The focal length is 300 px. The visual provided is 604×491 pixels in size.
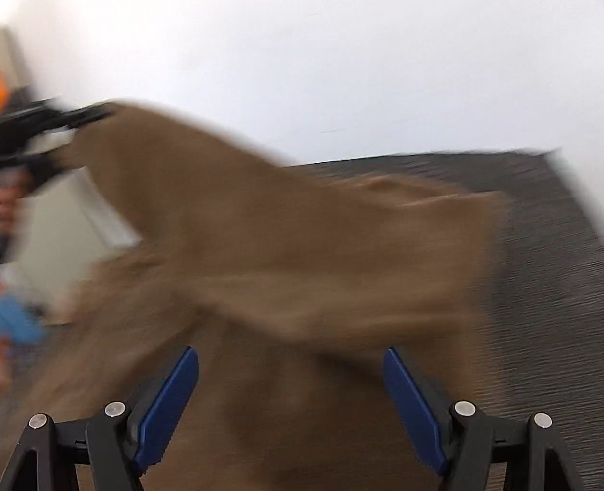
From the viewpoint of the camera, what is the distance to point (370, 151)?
0.52 m

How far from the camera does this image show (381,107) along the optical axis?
455 mm

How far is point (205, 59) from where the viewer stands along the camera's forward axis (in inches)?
19.35

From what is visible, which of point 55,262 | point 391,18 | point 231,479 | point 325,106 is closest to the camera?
point 231,479

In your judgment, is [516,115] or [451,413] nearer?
[451,413]

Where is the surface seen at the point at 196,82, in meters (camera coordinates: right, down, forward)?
(-0.220, -0.354, 0.534)

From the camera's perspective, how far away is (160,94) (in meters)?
0.58

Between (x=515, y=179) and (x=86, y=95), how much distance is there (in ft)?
3.48

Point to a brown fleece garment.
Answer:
(285, 243)

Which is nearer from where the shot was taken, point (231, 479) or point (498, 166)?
point (231, 479)

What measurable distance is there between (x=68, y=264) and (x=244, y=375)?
1.17m

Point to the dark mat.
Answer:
(572, 267)

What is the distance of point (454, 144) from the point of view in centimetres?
44.0

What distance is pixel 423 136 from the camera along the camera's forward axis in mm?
456

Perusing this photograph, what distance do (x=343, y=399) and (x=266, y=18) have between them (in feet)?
1.84

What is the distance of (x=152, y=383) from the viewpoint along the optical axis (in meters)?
0.07

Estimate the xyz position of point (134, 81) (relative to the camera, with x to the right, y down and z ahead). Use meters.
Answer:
(-0.410, -0.420, 0.567)

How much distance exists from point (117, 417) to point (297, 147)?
569 millimetres

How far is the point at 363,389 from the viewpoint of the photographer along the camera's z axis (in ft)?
0.59
